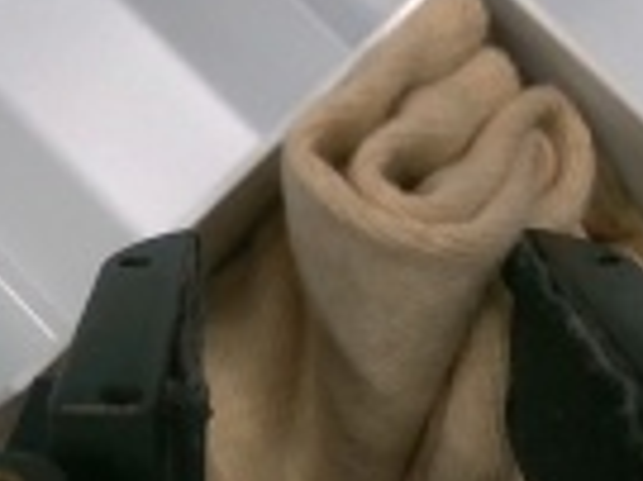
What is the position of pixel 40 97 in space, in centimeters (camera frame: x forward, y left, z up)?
(16.5, 4.5, 2.3)

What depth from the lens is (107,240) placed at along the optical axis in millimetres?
163

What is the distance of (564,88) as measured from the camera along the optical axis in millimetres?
107

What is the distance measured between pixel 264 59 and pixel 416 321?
86mm

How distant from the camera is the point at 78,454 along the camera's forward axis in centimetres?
6.8

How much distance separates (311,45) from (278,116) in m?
0.01

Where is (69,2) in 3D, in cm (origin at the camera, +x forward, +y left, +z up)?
(16.8, 4.1, 3.9)

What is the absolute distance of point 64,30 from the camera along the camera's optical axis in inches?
6.57

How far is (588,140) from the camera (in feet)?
0.35

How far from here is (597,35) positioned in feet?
0.57

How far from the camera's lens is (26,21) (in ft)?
0.55

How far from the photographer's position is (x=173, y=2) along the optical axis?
0.17 m

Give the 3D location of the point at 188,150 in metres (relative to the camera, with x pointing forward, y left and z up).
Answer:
(0.165, 0.022, 0.014)

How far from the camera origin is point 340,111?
0.10 meters
